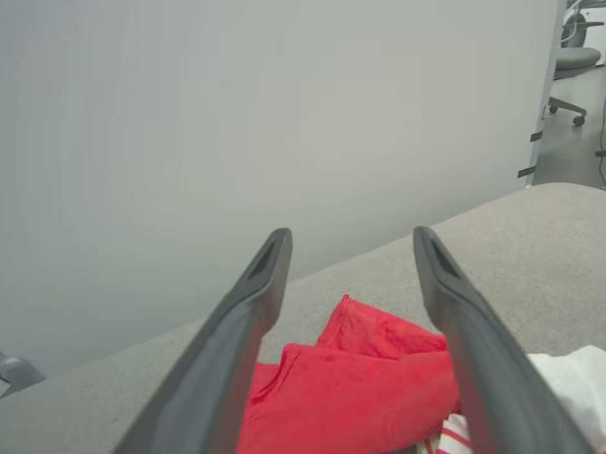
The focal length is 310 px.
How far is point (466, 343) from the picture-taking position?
64 millimetres

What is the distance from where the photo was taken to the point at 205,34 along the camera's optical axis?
43.8cm

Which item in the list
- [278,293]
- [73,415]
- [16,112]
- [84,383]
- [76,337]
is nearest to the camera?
[278,293]

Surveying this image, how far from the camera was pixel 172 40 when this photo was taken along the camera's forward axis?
1.425 feet

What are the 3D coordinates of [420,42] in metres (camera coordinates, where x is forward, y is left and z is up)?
(0.498, -0.201, 0.320)

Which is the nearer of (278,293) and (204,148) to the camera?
(278,293)

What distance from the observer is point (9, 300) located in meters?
0.564

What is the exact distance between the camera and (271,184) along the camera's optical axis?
56.4cm

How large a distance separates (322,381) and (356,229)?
40.9 centimetres

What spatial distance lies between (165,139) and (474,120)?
57.9 centimetres

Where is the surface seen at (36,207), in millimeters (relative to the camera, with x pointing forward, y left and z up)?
(502, 402, 30)

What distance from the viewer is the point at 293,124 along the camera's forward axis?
52.2 cm

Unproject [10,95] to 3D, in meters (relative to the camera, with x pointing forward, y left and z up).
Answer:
(0.427, 0.385, 0.174)

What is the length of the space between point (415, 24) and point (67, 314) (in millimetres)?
798

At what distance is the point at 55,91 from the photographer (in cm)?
43.6

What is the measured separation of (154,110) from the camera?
18.57 inches

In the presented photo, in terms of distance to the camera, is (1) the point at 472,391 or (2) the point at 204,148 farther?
(2) the point at 204,148

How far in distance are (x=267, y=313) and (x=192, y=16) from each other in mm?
484

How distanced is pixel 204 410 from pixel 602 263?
0.492 metres

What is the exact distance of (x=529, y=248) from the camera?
39.6 cm

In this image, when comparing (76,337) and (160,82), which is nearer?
(160,82)

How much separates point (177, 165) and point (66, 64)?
0.185 meters

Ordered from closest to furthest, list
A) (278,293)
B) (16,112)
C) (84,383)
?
(278,293) → (84,383) → (16,112)
